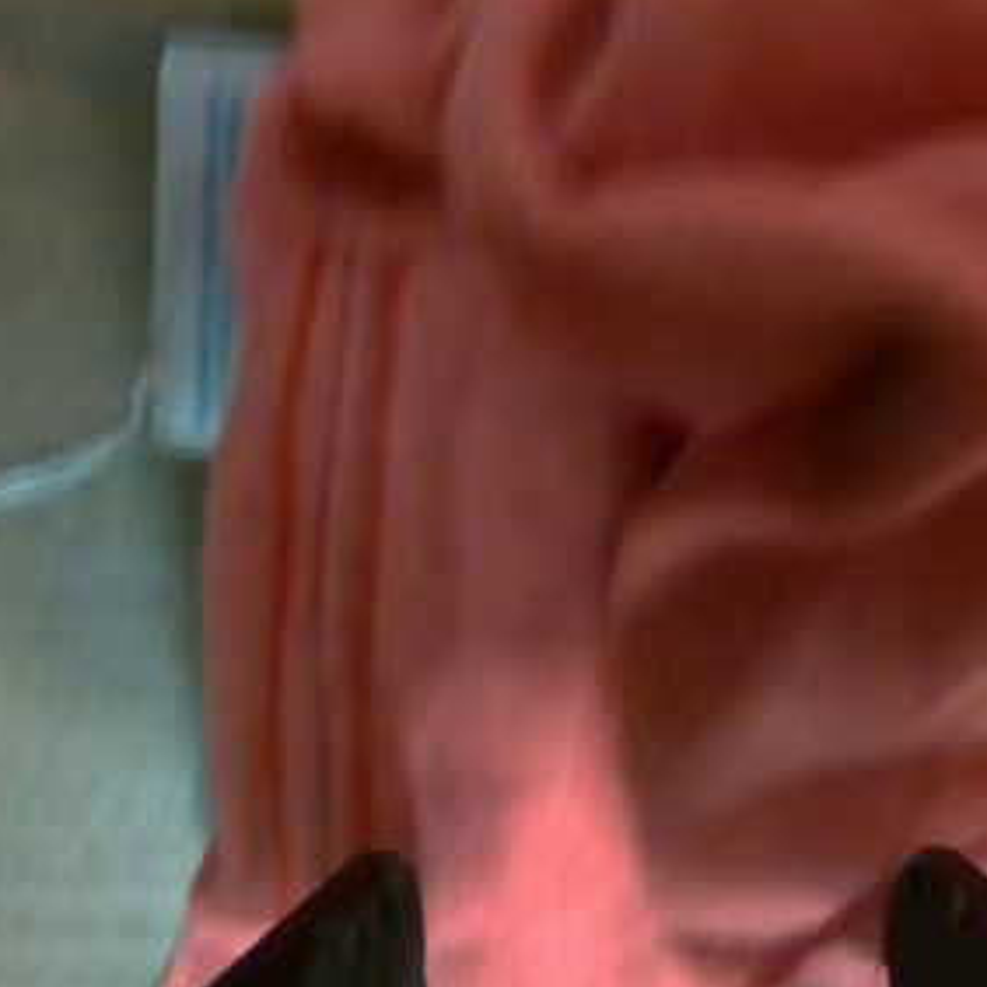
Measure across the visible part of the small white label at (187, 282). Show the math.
Real size: about 3.4 cm
Opposite edges: (164, 447), (224, 32)
Size in pixels = sqrt((224 - 164)^2 + (447 - 32)^2) = 419 px
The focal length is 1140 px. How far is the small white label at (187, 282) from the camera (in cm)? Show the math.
Depth = focal length * real size / size in pixels = 1140 * 3.4 / 419 = 9.3 cm
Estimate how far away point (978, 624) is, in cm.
10.4
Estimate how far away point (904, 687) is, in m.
0.10
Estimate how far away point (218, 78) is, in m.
0.09
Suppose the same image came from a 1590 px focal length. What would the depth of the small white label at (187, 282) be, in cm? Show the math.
Depth = focal length * real size / size in pixels = 1590 * 3.4 / 419 = 12.9 cm
